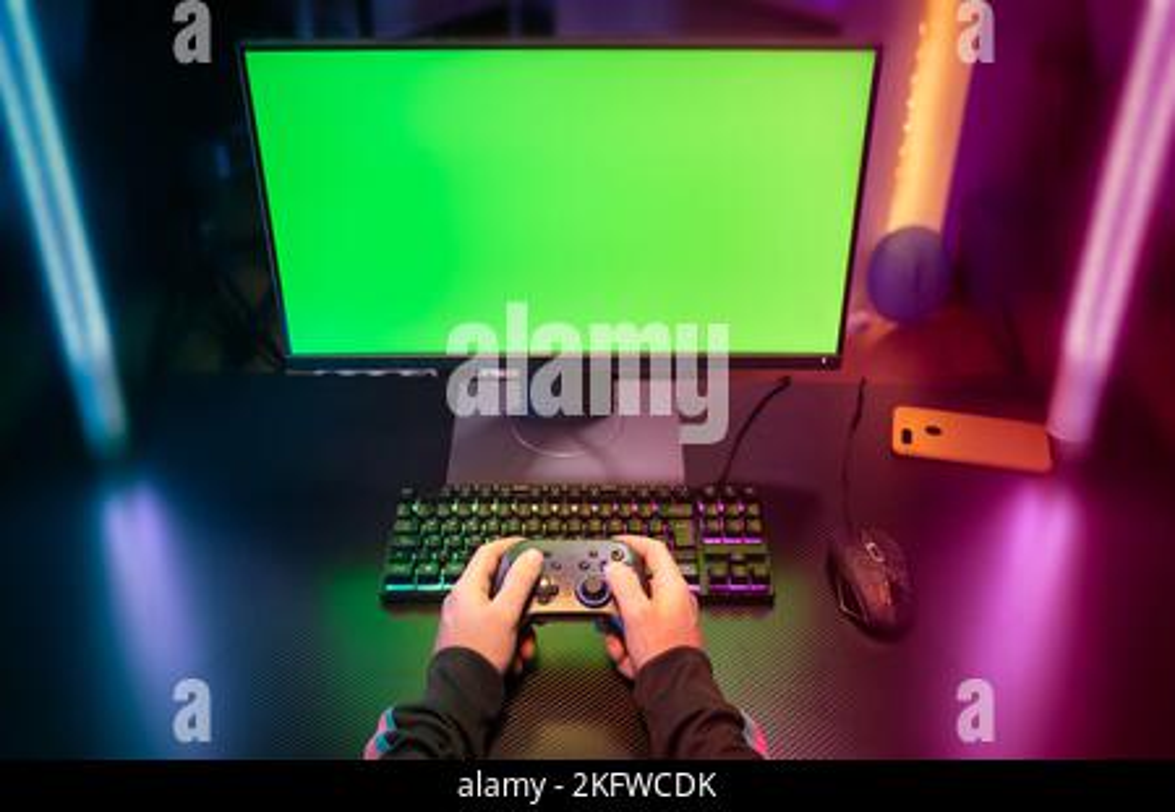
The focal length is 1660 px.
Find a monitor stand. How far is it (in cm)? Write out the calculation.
Pixel: (567, 450)
Edges: (450, 450), (680, 447)
Size in the image = sqrt((680 - 450)**2 + (450 - 447)**2) = 230 px
Physical size ~ 22.6 cm
Depth = focal length * physical size / size in the image = 1660 * 22.6 / 230 = 163.1 cm
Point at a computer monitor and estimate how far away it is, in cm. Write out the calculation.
Pixel: (557, 191)
Edges: (265, 191), (860, 191)
Size in the image = 860 - 265 = 595 px
Physical size ~ 54.2 cm
Depth = focal length * physical size / size in the image = 1660 * 54.2 / 595 = 151.2 cm
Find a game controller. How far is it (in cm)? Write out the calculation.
Pixel: (573, 575)
Edges: (494, 580), (643, 573)
Size in the image = sqrt((643 - 494)**2 + (580 - 573)**2) = 149 px
Physical size ~ 13.2 cm
Depth = focal length * physical size / size in the image = 1660 * 13.2 / 149 = 147.1 cm
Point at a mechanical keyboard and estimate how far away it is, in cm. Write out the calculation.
Pixel: (580, 513)
Edges: (392, 528), (763, 533)
Size in the image = sqrt((763 - 392)**2 + (533 - 528)**2) = 371 px
Physical size ~ 34.1 cm
Depth = focal length * physical size / size in the image = 1660 * 34.1 / 371 = 152.6 cm
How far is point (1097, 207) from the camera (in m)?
1.623
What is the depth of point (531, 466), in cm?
161.0
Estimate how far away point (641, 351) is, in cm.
159.1
